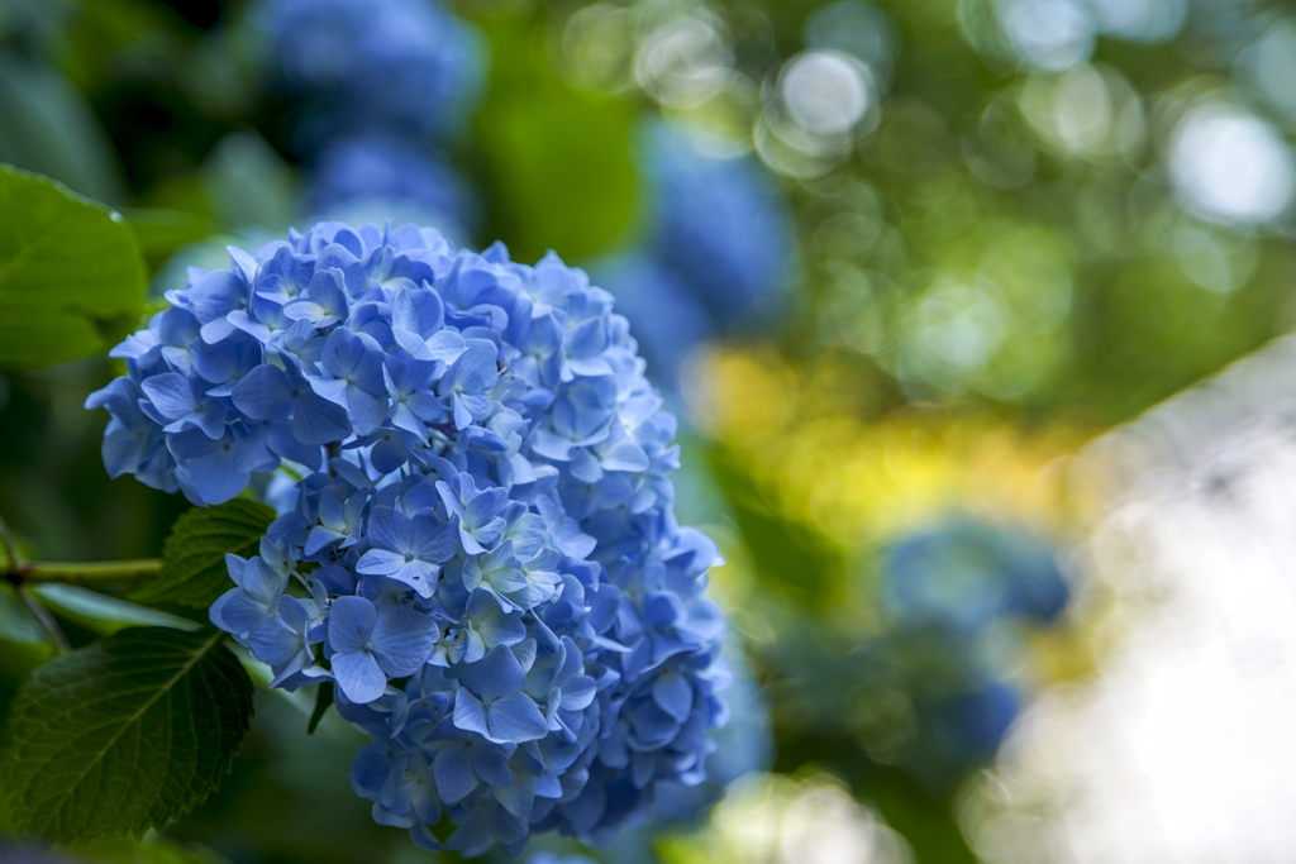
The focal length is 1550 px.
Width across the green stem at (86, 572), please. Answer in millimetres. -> 6 millimetres
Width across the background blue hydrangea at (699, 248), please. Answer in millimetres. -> 138 millimetres
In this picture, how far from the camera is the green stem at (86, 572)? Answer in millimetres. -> 411 millimetres
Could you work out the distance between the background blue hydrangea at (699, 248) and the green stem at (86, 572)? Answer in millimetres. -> 486 millimetres
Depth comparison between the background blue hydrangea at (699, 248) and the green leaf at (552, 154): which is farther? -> the background blue hydrangea
